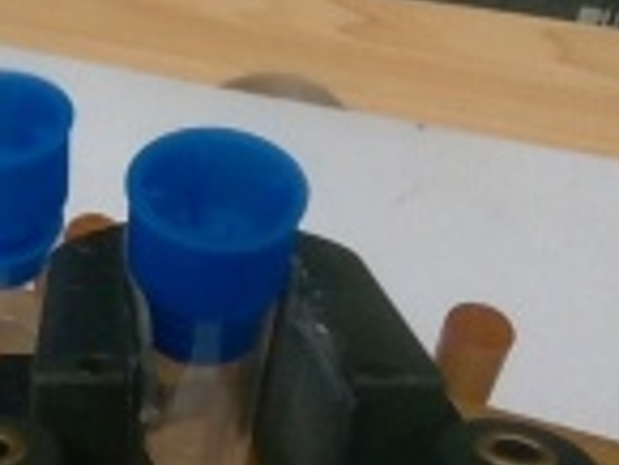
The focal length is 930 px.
### is the spot at pixel column 6, row 454 closer than 2 inches to the camera
Nope

### Camera distance of the spot at pixel column 207, row 279, in inches?
Approximately 3.0 inches.

### What distance is there between the spot at pixel column 207, row 279 and the spot at pixel column 185, row 23, in inches?
That's roughly 11.5 inches.

### What distance separates the spot at pixel column 185, row 23 from the camera, in inches?
The camera is 14.0 inches from the spot at pixel column 185, row 23.

